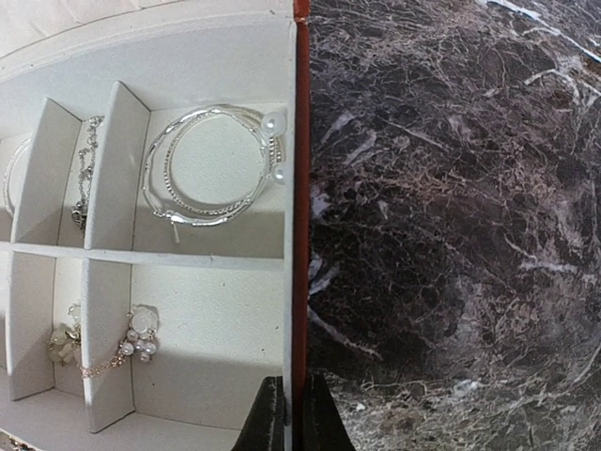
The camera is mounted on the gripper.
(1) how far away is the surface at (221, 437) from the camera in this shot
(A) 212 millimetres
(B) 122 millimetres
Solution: (B)
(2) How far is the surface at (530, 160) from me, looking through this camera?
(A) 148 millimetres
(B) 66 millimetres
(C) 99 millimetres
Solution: (A)
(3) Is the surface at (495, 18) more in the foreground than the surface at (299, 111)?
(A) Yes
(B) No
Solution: (B)
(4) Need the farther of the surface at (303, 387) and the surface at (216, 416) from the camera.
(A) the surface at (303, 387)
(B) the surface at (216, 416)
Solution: (B)
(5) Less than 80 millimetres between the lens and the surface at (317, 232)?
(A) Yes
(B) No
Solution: (B)
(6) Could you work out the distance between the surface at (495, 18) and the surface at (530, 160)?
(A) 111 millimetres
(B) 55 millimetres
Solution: (A)
